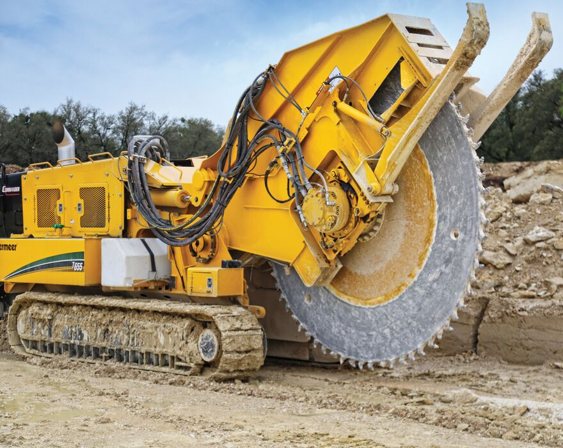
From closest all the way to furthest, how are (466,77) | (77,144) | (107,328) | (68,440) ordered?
1. (68,440)
2. (466,77)
3. (107,328)
4. (77,144)

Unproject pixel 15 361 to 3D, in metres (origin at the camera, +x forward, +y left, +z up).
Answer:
(9.33, 3.21, -1.66)

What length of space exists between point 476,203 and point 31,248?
18.3 feet

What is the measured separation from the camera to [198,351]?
25.0 feet

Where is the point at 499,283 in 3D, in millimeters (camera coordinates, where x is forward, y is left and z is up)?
(9680, -2726, -749)

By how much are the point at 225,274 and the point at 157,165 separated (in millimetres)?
1697

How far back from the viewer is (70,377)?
314 inches

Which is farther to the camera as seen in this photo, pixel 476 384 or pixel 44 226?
pixel 44 226

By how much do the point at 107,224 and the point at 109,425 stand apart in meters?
3.51

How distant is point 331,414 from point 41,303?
4566 mm

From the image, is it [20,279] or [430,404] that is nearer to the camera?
[430,404]

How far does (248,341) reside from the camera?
7383mm

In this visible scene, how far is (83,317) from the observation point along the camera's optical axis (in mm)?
8805

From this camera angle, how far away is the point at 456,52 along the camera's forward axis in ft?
19.7

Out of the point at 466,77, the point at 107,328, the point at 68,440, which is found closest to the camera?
the point at 68,440

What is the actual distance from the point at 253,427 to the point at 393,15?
3559 mm

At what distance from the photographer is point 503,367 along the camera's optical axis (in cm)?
834

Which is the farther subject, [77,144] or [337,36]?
[77,144]

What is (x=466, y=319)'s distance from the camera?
30.2ft

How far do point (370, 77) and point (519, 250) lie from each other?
14.3ft

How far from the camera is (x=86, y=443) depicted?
5297 mm

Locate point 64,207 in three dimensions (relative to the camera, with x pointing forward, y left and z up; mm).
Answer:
(9398, 2639, 198)

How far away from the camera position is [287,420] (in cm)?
602
